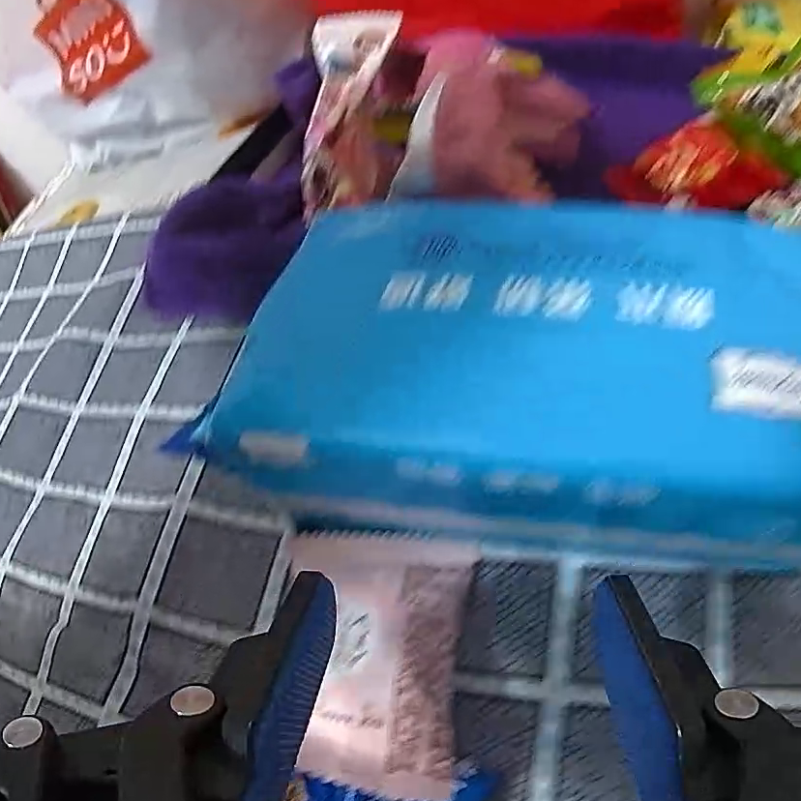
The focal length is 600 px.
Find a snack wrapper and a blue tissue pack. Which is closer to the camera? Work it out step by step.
Snack wrapper: pixel (790, 105), depth: about 17.6 cm
Blue tissue pack: pixel (613, 381), depth: about 12.1 cm
Compare the depths: 12.1 < 17.6
Answer: blue tissue pack
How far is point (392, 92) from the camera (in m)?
0.227
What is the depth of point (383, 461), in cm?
12.7
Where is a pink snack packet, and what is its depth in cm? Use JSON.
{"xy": [382, 734], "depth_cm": 12.2}
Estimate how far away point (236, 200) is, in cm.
24.5
